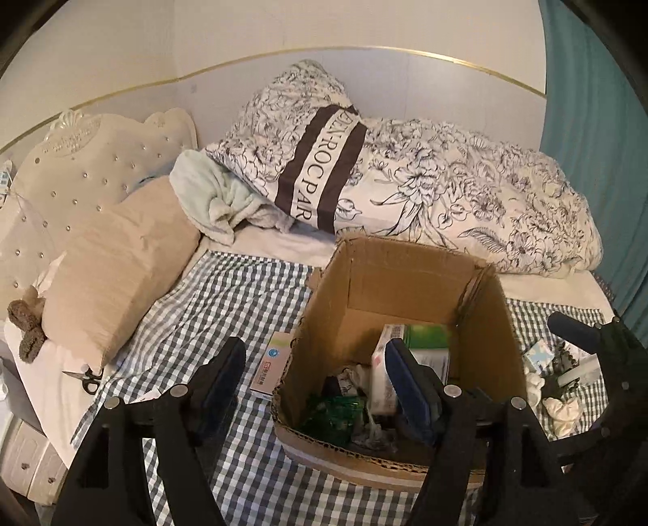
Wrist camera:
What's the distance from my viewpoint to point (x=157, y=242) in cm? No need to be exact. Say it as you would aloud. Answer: Forty-seven centimetres
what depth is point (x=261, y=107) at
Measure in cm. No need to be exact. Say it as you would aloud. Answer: Sixty-four centimetres
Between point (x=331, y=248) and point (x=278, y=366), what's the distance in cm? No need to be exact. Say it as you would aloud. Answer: Thirty-two centimetres
